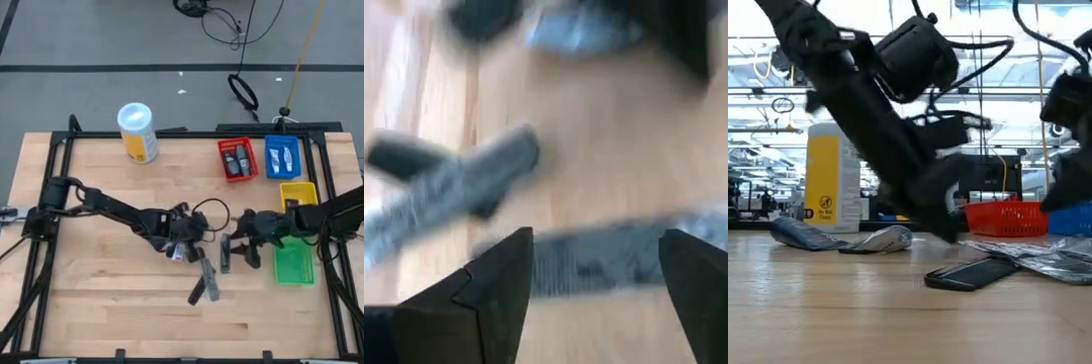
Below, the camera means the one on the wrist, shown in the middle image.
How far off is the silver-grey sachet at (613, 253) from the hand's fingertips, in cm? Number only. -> 4.8
